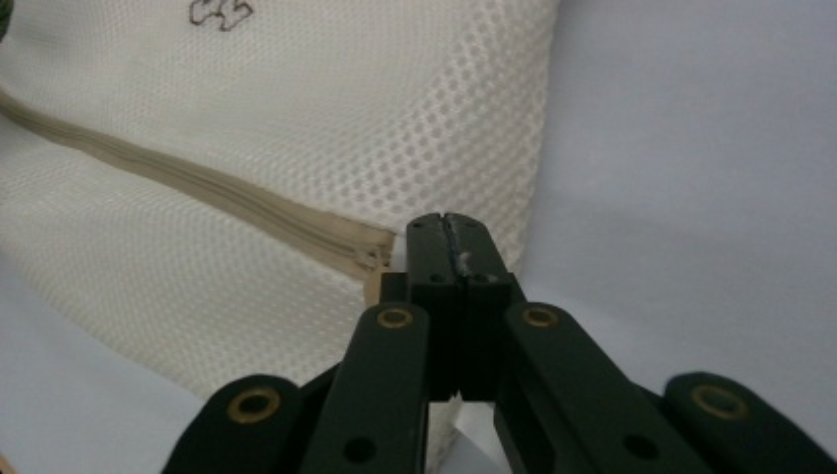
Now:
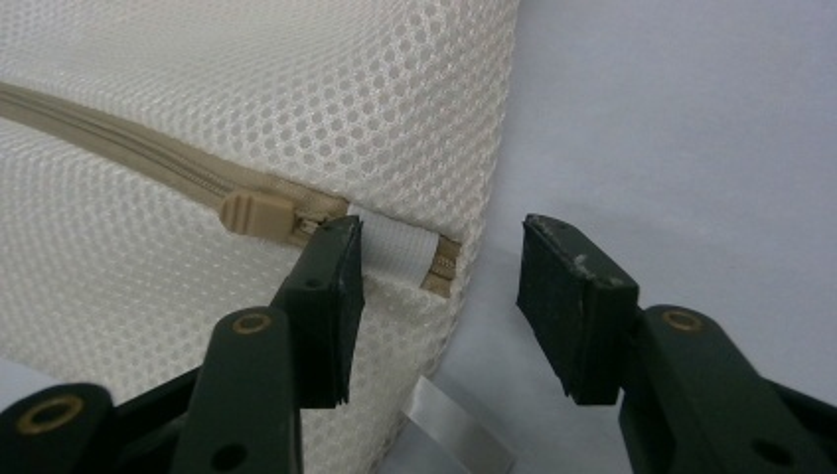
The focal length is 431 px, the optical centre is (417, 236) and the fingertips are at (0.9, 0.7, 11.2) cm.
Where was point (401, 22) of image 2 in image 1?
[437, 74]
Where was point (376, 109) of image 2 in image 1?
[417, 151]
